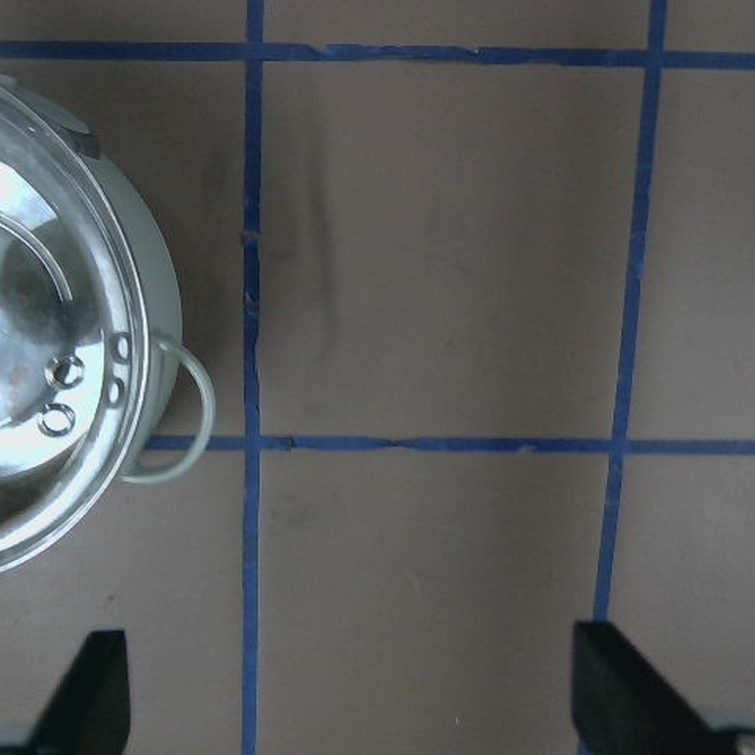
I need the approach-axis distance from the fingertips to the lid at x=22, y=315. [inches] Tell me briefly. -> It's 9 in.
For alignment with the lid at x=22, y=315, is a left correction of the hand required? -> Yep.
